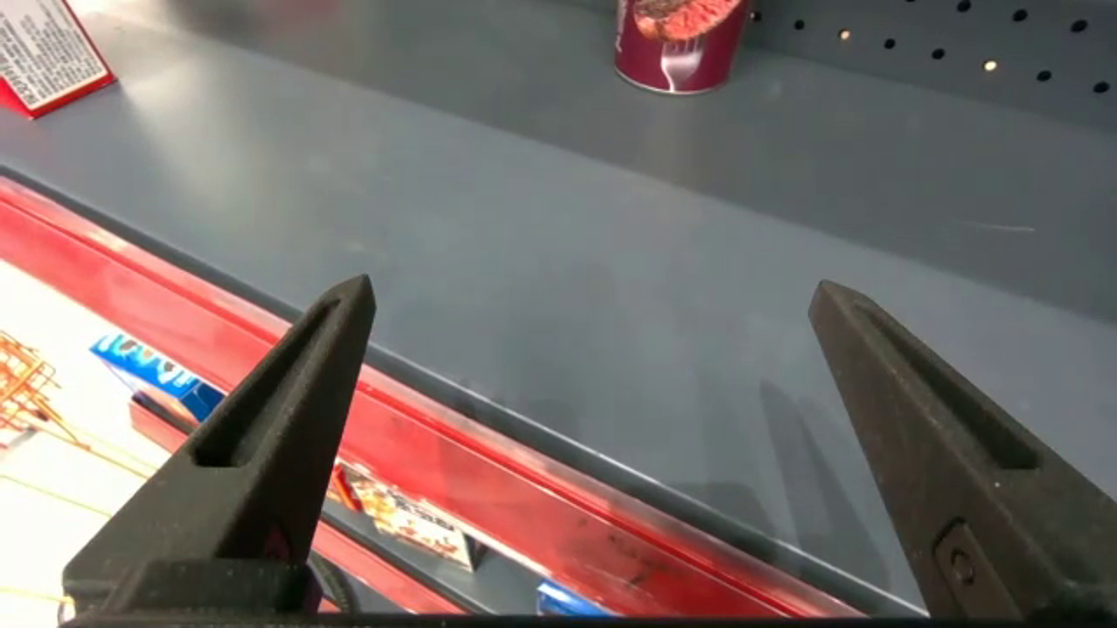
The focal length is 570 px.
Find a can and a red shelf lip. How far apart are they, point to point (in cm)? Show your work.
Can: pixel (676, 34), depth ≈ 28.4 cm
Red shelf lip: pixel (603, 543), depth ≈ 16.5 cm
Gap across the image ≈ 21.2 cm
Depth gap = 28.4 − 16.5 = 11.9 cm
Distance = √(gap across the image² + depth gap²) = √(21.2² + 11.9²) = 24.3 cm
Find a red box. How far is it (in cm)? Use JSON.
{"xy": [53, 63], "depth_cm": 28.6}
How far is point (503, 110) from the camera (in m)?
0.290
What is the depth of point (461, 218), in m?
0.239
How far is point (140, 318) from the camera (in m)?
0.229
